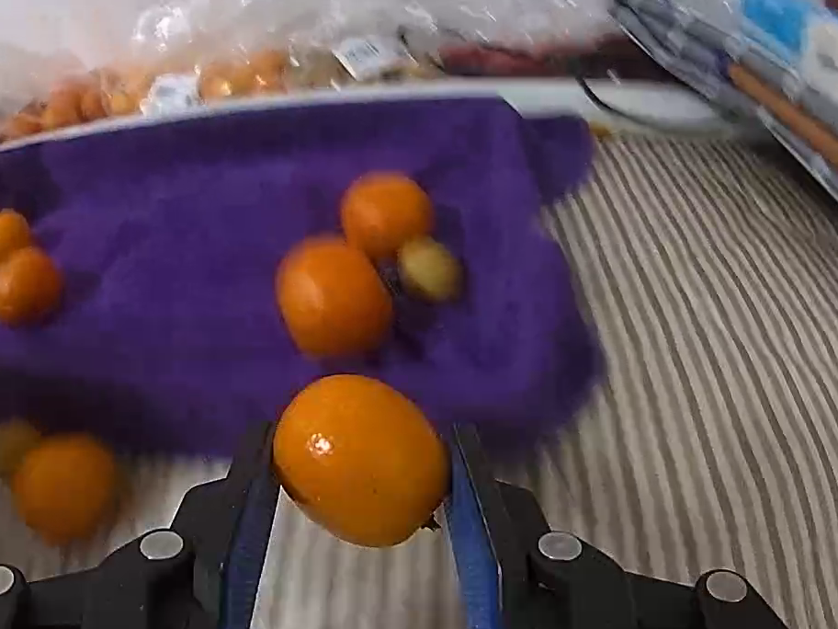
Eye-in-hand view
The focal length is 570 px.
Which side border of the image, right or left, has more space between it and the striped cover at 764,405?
left

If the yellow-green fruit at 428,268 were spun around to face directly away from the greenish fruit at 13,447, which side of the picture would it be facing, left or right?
right

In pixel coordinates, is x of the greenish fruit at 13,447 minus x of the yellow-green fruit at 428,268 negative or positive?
negative

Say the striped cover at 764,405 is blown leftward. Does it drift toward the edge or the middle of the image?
the middle

